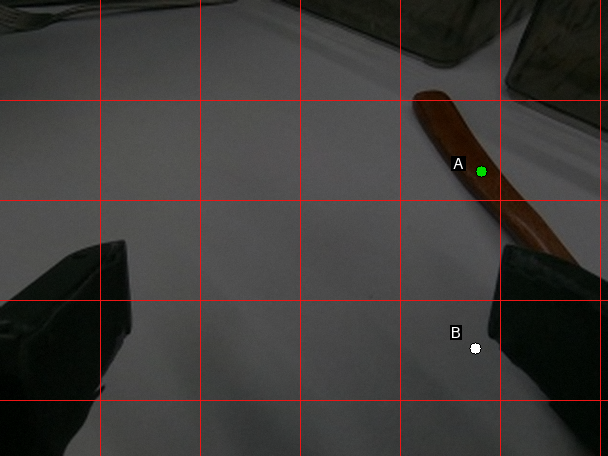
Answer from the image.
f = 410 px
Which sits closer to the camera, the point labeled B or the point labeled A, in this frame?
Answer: the point labeled B
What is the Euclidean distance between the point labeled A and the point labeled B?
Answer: 2.7 inches
